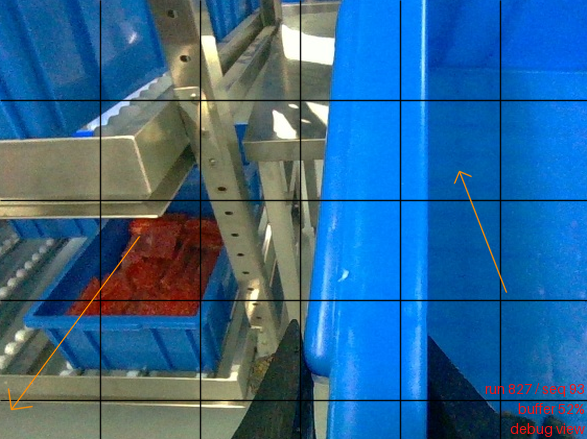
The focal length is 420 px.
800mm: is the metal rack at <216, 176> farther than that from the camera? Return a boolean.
False
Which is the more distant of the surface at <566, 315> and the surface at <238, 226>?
The surface at <238, 226>.
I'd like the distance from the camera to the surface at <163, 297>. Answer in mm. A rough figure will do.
About 921mm.
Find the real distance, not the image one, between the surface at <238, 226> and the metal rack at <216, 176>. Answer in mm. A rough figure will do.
About 109mm.
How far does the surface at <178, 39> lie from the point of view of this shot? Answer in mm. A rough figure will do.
About 509mm.
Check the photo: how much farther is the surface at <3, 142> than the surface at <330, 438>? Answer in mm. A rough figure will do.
About 412mm.
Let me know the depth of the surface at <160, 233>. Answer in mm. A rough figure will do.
About 1034mm.
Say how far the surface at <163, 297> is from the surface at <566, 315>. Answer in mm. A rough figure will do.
About 834mm.
